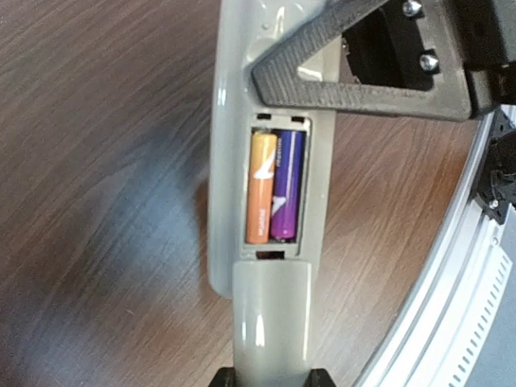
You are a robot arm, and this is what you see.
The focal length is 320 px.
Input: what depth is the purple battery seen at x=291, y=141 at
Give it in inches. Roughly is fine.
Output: 5 in.
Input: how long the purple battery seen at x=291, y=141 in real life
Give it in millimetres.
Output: 42 mm.
